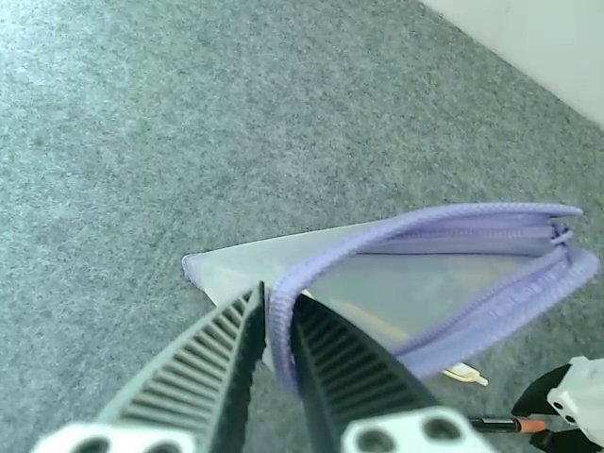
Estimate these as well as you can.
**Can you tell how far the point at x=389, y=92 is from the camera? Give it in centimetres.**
~40 cm

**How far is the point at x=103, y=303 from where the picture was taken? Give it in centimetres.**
~28 cm

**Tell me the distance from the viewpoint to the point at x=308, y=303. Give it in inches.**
~5 in

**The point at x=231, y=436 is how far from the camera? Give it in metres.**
~0.09 m

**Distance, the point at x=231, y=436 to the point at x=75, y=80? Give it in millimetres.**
~309 mm

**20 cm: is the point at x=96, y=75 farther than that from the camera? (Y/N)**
Y

